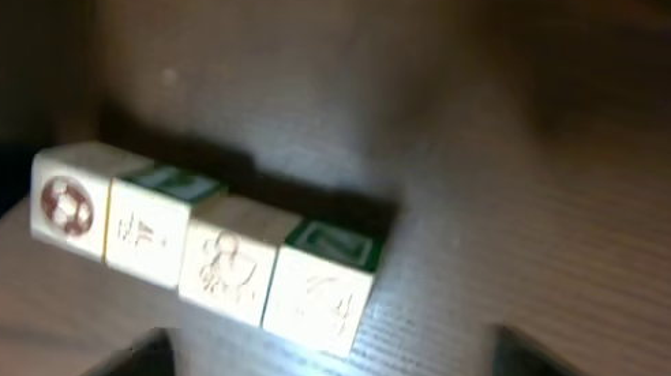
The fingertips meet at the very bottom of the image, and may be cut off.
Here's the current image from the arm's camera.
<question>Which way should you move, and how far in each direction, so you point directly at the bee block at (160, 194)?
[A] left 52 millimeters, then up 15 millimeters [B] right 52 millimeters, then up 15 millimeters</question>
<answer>A</answer>
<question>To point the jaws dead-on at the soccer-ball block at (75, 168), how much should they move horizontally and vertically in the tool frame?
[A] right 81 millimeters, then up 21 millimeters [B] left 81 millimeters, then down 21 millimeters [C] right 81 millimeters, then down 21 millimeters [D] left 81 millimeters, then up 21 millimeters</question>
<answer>D</answer>
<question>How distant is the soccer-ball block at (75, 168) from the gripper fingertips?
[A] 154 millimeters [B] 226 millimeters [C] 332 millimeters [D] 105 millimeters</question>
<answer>D</answer>
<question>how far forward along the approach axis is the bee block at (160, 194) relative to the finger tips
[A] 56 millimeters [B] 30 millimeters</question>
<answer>A</answer>
